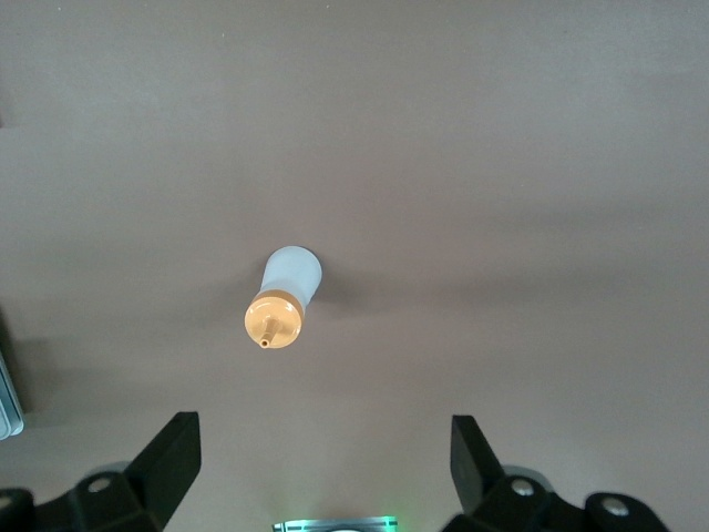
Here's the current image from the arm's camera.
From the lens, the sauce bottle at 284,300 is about 394 millimeters away.
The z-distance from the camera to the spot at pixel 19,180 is 512 millimeters.
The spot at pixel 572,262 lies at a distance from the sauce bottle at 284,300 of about 380 millimeters.
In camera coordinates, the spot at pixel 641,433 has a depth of 631 millimeters.
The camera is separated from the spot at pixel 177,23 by 464 millimeters.
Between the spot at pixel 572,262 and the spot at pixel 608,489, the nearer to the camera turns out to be the spot at pixel 572,262.
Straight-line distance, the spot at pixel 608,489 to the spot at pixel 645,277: 348 millimeters.
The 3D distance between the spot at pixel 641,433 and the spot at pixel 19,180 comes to 910 millimeters.
